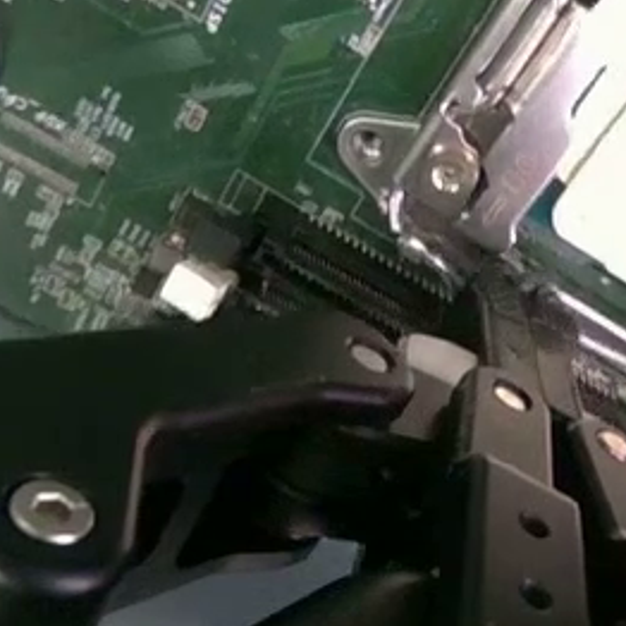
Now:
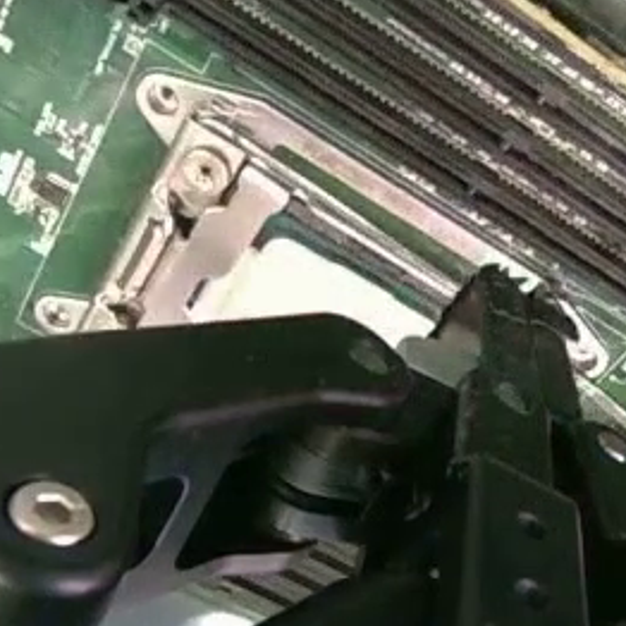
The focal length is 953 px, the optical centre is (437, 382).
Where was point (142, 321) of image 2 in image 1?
[501, 137]
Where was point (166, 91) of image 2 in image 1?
out of view
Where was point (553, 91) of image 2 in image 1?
out of view
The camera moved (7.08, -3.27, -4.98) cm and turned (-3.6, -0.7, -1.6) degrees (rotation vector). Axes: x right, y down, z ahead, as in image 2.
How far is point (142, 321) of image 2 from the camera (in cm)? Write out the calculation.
Same point in image 1: (501, 137)
Lens distortion: small
Without the rotation = (501, 137) rotated by (3.6, 0.7, 1.6) degrees = (522, 74)
Shift in x = 522 − 142 = 380 px
Pixels from centre = 522 − 437 = 85 px
Depth = (focal length × move right − pixels from centre × move ahead) / shift = (953 × 7.08 − 85 × (-4.98)) / 380 = (6747.24 − (-423.3)) / 380 = 7170.54 / 380 = 18.9 cm
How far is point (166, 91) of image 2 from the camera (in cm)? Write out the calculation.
Same point in image 1: out of view, so can't triangulate
Depth by eye ≈ 16.7 cm
